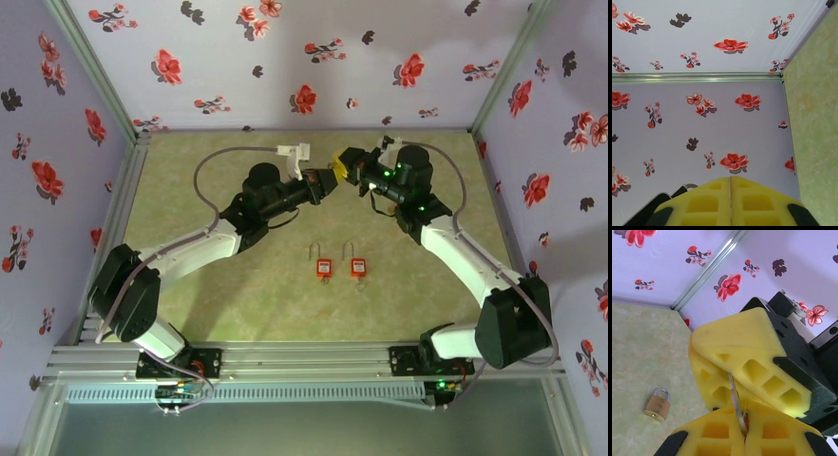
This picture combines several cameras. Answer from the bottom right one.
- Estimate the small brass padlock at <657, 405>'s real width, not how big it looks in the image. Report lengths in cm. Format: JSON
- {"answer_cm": 4.8}
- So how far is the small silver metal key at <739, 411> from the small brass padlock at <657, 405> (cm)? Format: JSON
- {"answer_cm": 37.3}
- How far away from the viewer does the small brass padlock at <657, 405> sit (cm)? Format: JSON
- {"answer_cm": 38.6}
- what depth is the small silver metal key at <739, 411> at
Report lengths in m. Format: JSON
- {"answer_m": 0.075}
